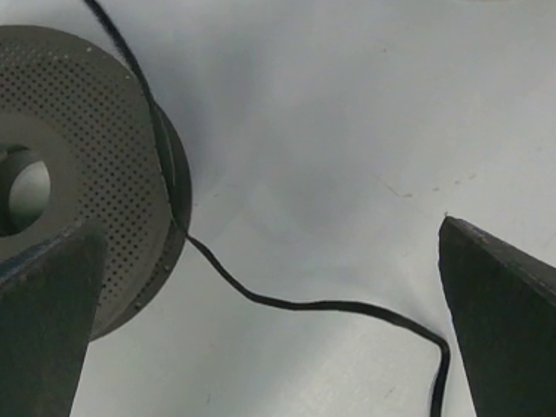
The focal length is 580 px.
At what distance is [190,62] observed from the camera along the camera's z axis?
0.402 meters

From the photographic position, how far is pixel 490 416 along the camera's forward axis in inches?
4.68

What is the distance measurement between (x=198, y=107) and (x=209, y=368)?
175 millimetres

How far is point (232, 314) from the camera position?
38.5 cm

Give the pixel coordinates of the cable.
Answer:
[314, 306]

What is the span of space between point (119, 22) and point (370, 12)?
18.0 centimetres

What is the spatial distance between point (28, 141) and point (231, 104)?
135 mm

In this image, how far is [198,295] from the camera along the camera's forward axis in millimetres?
387

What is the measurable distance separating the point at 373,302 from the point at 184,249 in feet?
0.426

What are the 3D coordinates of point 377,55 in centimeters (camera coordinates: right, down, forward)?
(7.0, -10.8, 40.0)

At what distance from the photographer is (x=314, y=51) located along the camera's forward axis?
0.401 m

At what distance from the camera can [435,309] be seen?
1.255 feet

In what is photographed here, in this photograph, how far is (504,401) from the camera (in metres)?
0.111

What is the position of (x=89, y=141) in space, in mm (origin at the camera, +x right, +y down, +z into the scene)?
(-109, -39, 331)

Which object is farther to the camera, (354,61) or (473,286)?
(354,61)

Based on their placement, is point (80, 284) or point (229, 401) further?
point (229, 401)

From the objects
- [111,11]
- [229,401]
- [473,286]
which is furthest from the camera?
[111,11]

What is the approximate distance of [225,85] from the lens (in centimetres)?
40.0
